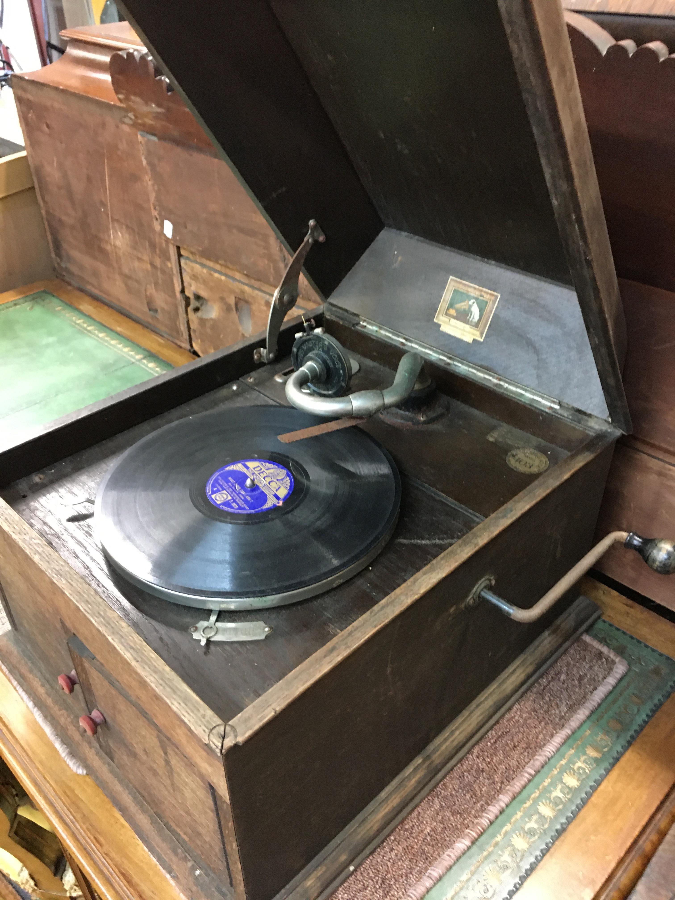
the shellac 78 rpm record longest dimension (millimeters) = 252
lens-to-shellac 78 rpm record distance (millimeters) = 786
